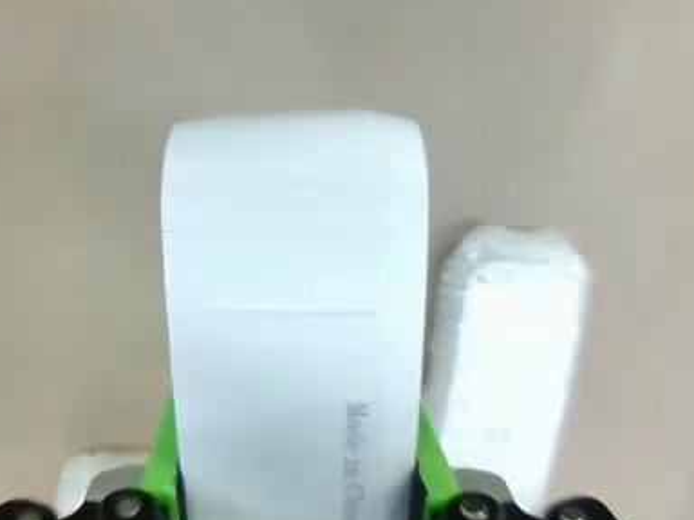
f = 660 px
what depth is the plain white block at pixel (295, 316) at
=> 107 millimeters
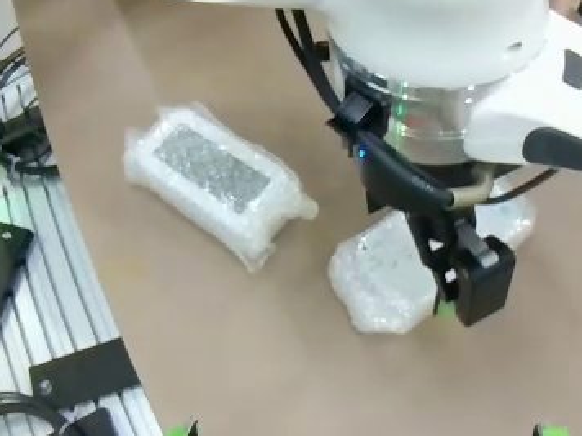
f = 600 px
what depth is point (401, 428) at
=> 444 millimeters
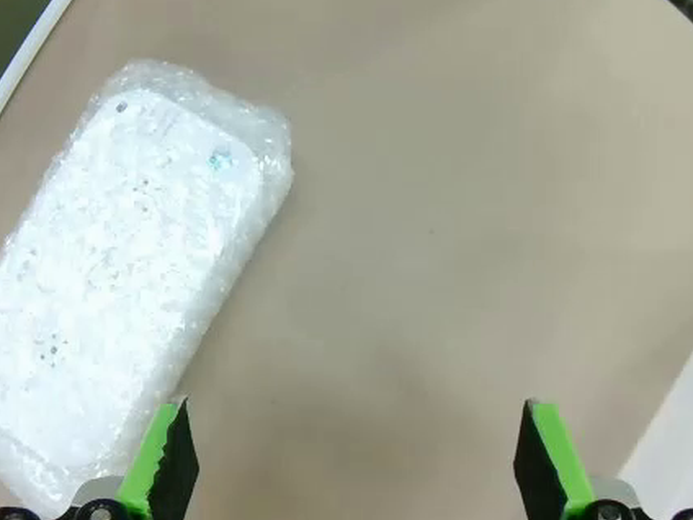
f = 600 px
what depth is the wrapped clock at pixel (120, 273) at
=> 229 millimeters
